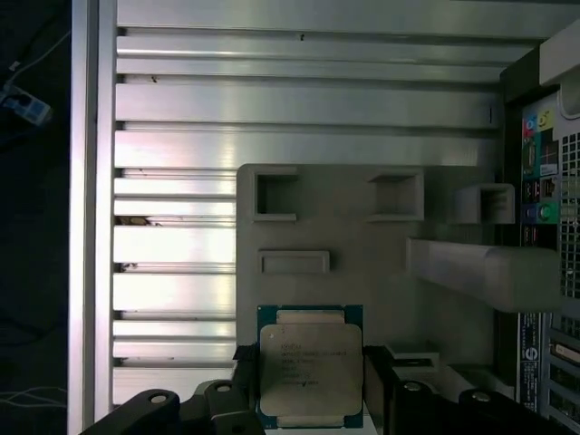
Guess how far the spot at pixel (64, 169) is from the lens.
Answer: approximately 41.4in
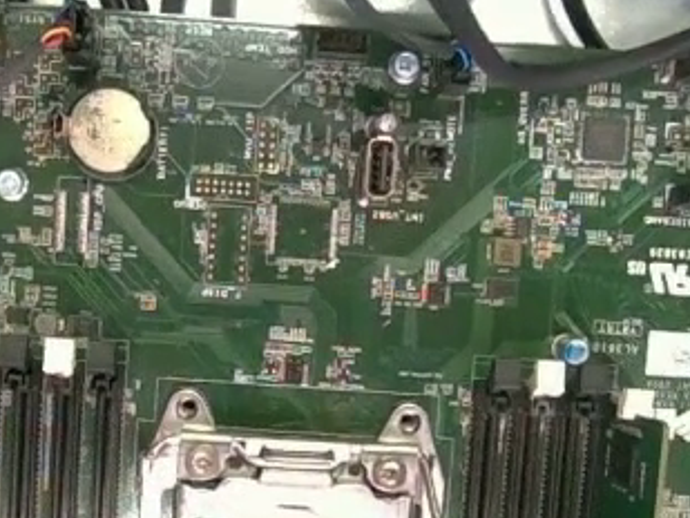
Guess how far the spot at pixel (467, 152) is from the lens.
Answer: approximately 9.0in
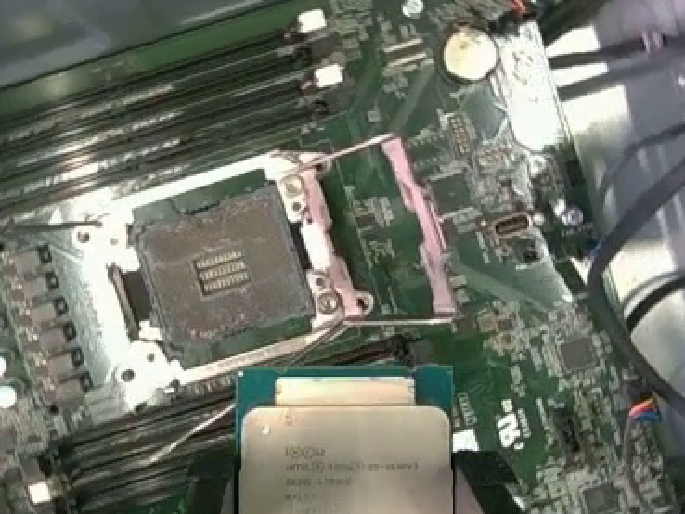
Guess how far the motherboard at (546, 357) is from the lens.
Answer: approximately 11.6in
